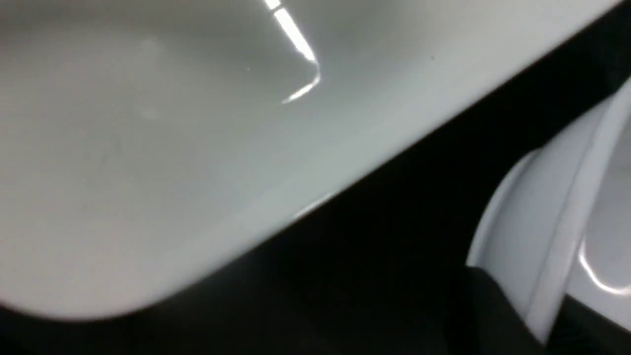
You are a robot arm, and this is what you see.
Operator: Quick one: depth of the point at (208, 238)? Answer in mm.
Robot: Approx. 116 millimetres.
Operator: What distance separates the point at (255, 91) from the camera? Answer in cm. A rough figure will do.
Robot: Approx. 11 centimetres.
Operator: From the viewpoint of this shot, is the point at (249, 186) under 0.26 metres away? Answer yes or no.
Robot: Yes.
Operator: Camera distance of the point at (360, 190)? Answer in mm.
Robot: Approx. 136 millimetres.
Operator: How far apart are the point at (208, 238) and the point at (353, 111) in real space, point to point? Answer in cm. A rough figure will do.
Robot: Approx. 5 centimetres.
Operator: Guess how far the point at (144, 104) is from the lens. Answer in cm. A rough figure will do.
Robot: Approx. 11 centimetres.
